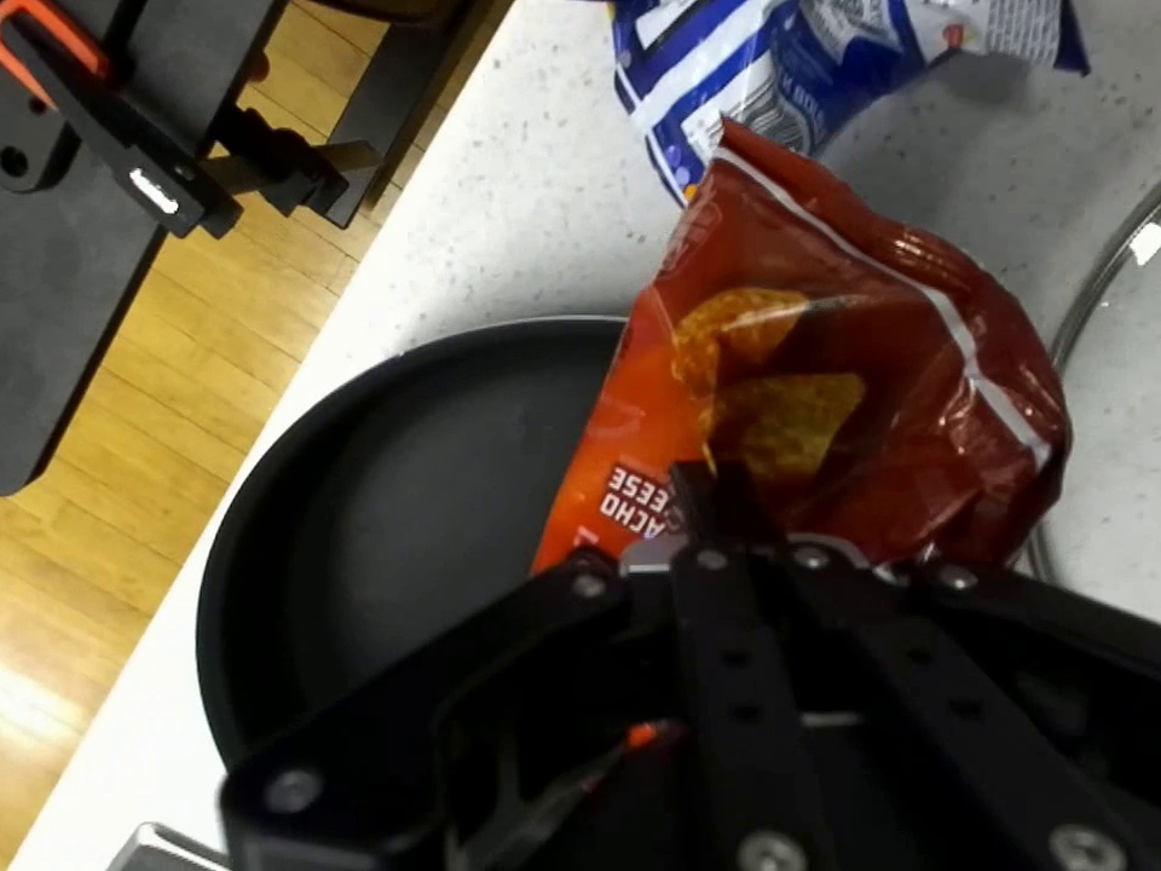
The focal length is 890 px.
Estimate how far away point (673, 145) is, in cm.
28.2
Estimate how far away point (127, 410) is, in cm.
138.1
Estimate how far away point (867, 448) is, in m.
0.162
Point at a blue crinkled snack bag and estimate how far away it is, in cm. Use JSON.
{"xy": [777, 64], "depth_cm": 25.8}
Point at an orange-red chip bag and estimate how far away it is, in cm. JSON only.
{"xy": [830, 361], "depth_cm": 16.3}
